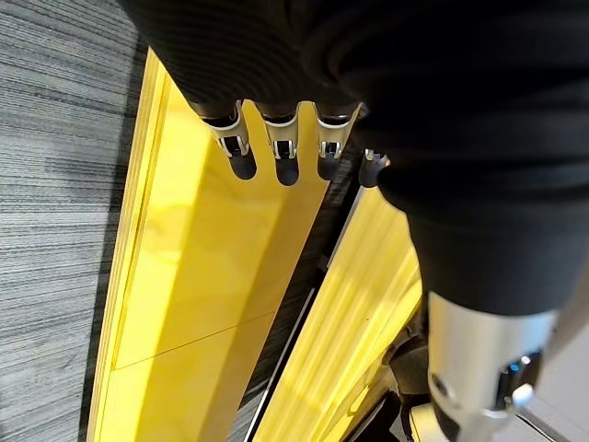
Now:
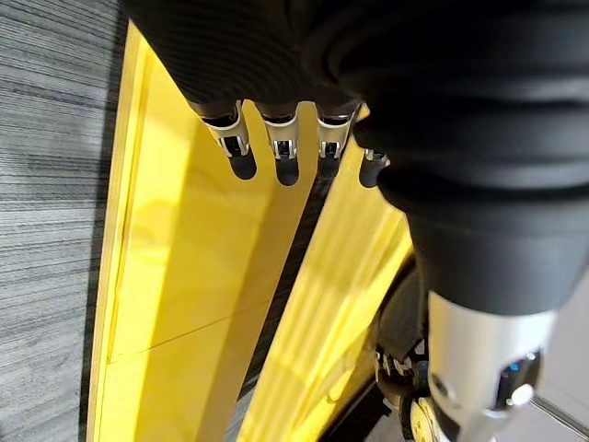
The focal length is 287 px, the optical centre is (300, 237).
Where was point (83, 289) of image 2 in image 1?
[92, 292]
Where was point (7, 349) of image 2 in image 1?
[15, 349]
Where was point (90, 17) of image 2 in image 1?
[112, 23]
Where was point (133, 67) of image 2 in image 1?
[153, 75]
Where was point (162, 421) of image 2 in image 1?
[163, 428]
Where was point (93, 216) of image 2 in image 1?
[106, 220]
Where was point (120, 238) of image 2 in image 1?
[131, 243]
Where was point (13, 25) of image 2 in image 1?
[36, 29]
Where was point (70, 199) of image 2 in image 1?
[84, 202]
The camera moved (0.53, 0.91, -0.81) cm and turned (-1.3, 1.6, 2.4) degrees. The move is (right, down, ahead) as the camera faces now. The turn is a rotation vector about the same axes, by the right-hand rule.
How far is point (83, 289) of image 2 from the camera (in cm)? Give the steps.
In image 1: (92, 292)
Lens distortion: small
Corrected for the turn = (92, 292) rotated by (1.3, -1.6, -2.4) degrees = (83, 295)
Shift in y = 295 − 289 = 6 px, too small to triangulate
Depth by eye ≈ 50.4 cm
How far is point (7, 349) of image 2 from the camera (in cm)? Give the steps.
In image 1: (15, 349)
Lens distortion: small
Corrected for the turn = (15, 349) rotated by (1.3, -1.6, -2.4) degrees = (6, 357)
Shift in y = 357 − 349 = 8 px, too small to triangulate
Depth by eye ≈ 44.6 cm
